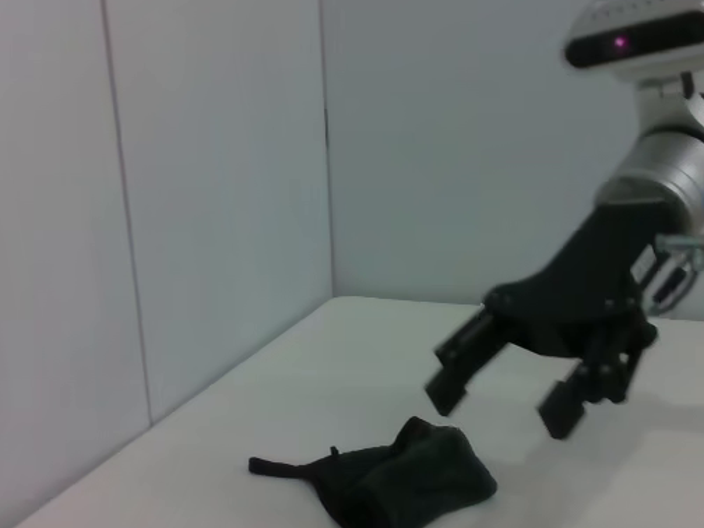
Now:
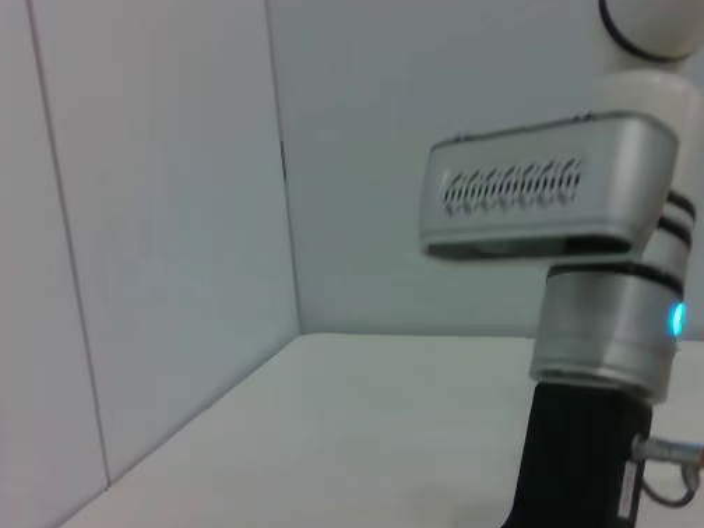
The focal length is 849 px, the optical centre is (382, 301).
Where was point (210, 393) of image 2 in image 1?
[246, 346]
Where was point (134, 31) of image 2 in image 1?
out of view
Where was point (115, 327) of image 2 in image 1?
[162, 277]
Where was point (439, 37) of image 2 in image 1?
[485, 10]
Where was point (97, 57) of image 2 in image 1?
[157, 17]
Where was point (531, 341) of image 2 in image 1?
hidden
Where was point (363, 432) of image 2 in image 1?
[392, 391]
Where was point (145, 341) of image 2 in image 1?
[190, 293]
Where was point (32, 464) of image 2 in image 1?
[83, 400]
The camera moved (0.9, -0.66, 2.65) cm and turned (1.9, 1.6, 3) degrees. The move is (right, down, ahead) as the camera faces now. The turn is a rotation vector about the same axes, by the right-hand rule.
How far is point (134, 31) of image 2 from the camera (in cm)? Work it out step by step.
In image 1: out of view, so can't triangulate
Estimated depth ~ 67.9 cm
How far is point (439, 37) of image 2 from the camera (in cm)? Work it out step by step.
In image 1: (485, 10)
Lens distortion: small
Corrected for the turn = (485, 10) rotated by (-1.9, -1.6, -3) degrees = (446, 38)
Parallax in x = 446 - 439 = 7 px, too small to triangulate
Estimated depth ~ 87.3 cm
